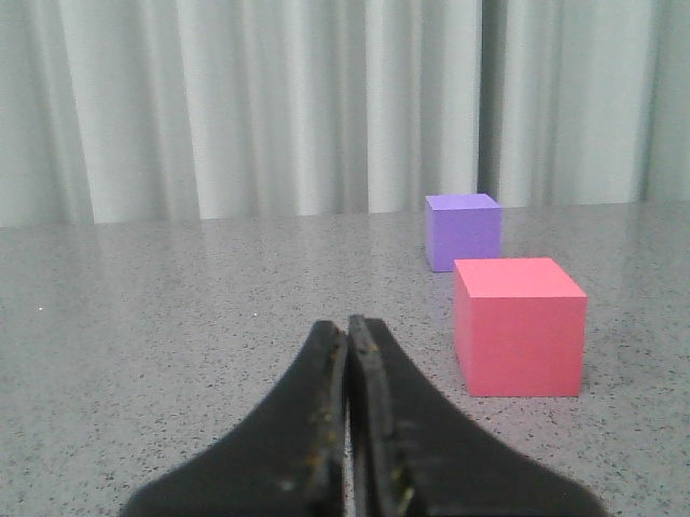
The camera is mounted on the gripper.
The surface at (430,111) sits 699mm from the camera.
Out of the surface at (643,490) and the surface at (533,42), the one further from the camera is the surface at (533,42).
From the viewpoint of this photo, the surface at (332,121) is 706mm away.
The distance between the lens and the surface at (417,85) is 692mm.
